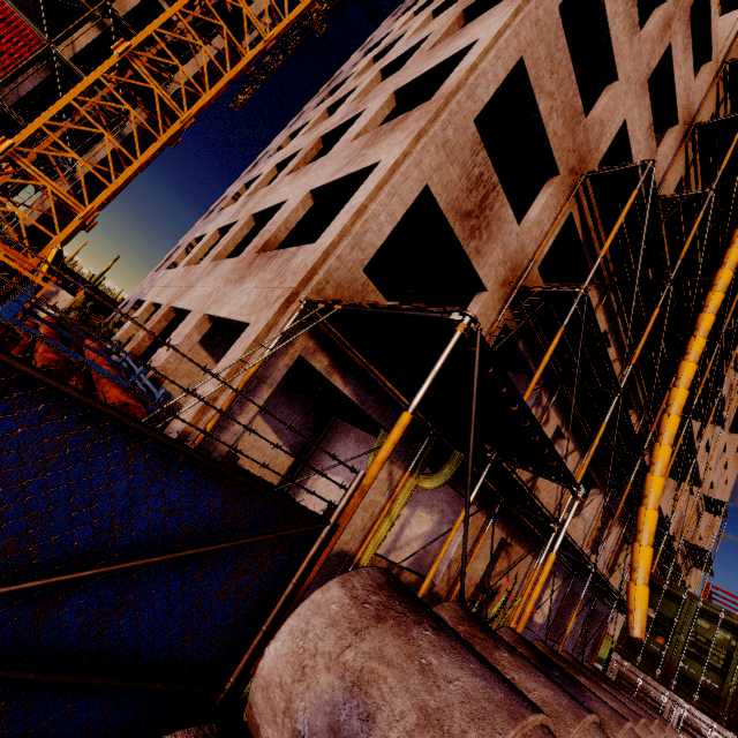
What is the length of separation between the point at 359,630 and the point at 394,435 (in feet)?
4.17

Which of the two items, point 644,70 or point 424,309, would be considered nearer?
point 424,309

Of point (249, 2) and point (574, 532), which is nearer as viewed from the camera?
point (574, 532)

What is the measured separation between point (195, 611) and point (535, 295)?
28.7 feet

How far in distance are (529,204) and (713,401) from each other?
57.9 ft

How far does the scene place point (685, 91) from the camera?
1363 centimetres

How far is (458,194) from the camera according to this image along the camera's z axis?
7.40 meters

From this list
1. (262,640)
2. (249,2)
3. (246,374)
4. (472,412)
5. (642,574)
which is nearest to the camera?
(262,640)

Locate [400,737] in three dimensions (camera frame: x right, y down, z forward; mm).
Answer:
(134, 1558, 1561)

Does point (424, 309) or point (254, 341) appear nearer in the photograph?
point (424, 309)

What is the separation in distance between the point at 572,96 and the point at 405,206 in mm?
6462

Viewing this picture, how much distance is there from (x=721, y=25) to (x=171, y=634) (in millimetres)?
27744

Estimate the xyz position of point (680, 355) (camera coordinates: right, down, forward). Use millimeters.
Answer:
(11055, -470, 13078)

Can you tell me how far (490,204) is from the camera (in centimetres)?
805

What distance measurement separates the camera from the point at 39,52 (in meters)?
18.6

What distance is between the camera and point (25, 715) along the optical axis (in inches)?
66.8

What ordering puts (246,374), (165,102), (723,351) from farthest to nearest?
(723,351)
(165,102)
(246,374)

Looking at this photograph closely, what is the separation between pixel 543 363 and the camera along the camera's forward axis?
7160 millimetres

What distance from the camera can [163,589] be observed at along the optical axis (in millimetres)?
1978

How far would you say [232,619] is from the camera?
226 centimetres

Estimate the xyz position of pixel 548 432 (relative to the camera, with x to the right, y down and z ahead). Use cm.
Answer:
(567, 202, 1167)

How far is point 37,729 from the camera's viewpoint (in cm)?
174

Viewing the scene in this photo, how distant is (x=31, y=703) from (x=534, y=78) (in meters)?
11.6
